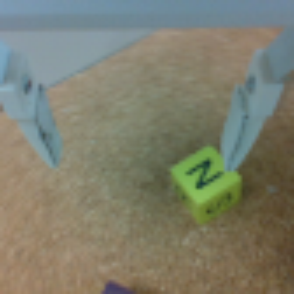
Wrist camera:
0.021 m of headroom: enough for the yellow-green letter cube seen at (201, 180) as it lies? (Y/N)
N.

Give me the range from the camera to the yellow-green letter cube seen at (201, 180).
Around 0.243 m.

